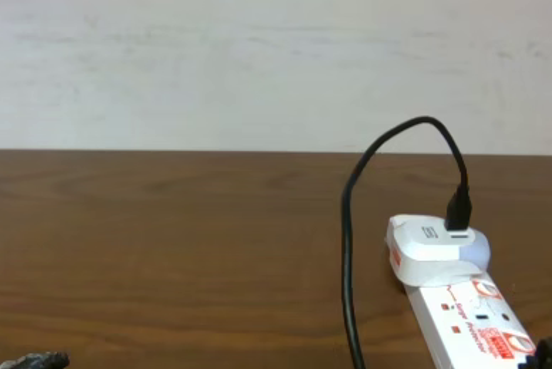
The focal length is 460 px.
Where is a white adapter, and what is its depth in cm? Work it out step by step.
Position in the image: (478, 341)
Endpoints: (433, 359), (518, 323)
Span in the image = √((518 - 433)² + (359 - 323)²) = 92 px
Physical span ≈ 6.5 cm
Distance from the camera = focal length × physical span / span in the image = 460 × 6.5 / 92 = 32.5 cm
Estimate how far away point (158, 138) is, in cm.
61.3
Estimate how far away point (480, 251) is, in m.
0.336
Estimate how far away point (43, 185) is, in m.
0.527
